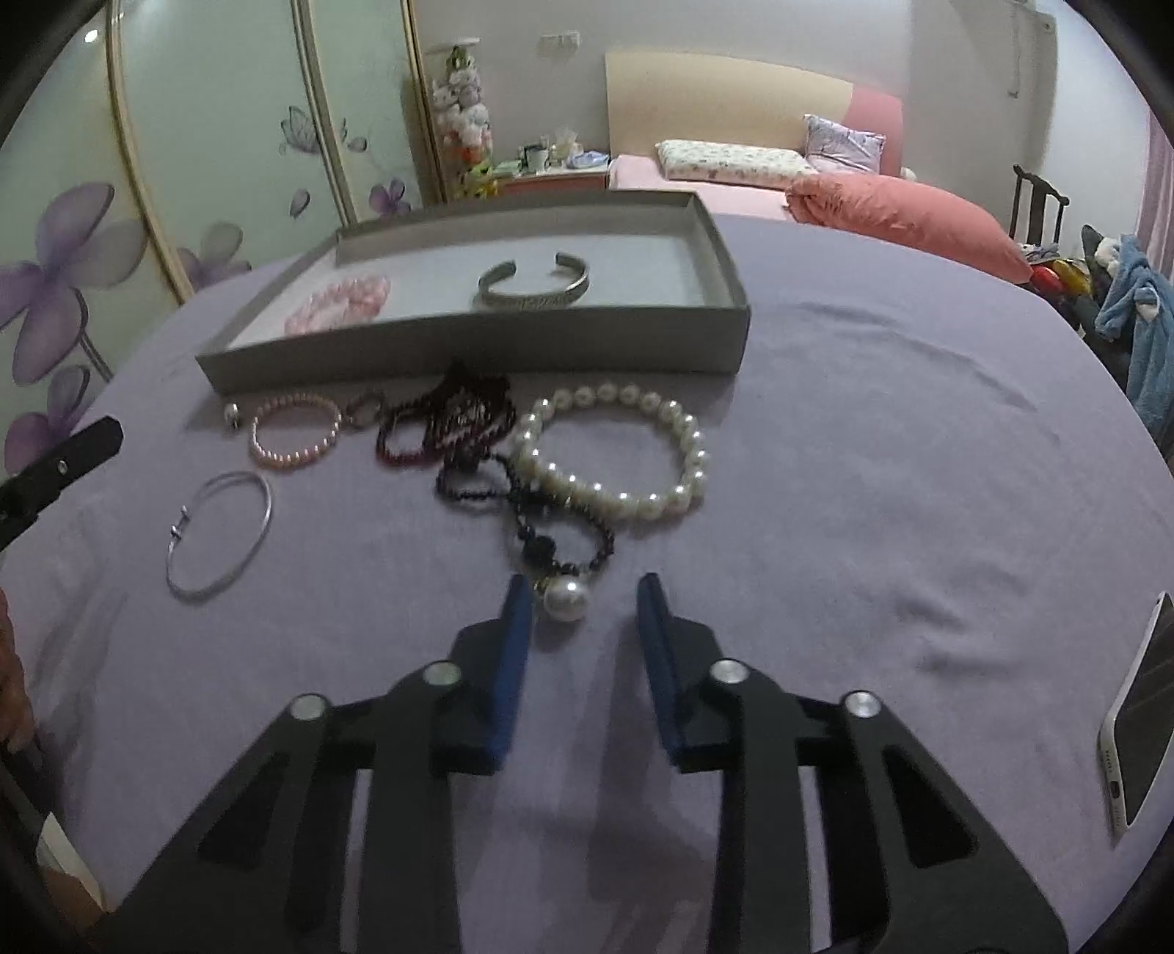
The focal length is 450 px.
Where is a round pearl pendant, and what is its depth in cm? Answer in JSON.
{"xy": [564, 597], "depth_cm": 12.5}
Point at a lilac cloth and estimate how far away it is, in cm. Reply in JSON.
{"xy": [935, 518], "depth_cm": 13.8}
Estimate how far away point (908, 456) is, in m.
0.16
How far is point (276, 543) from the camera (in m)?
0.15
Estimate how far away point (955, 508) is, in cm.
13.9
